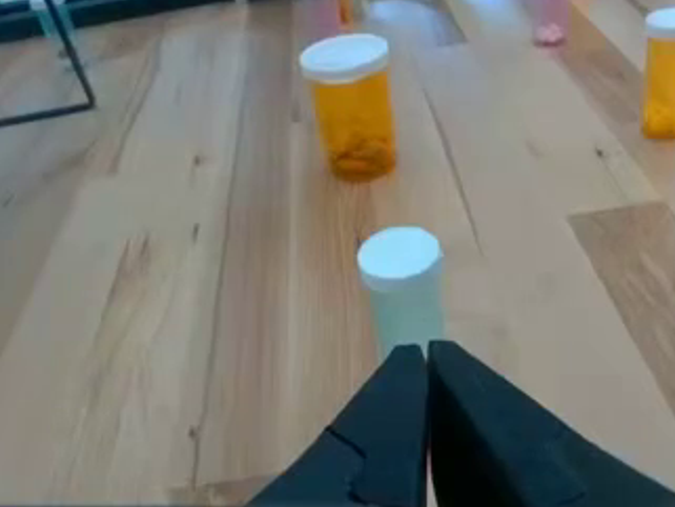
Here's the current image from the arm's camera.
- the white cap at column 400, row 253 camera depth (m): 0.22
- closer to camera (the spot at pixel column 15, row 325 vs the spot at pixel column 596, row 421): spot at pixel column 596, row 421
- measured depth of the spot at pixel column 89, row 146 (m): 0.47
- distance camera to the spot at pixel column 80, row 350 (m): 0.30
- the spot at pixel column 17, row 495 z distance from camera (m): 0.25
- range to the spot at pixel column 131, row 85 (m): 0.55
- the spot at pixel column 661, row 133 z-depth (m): 0.36
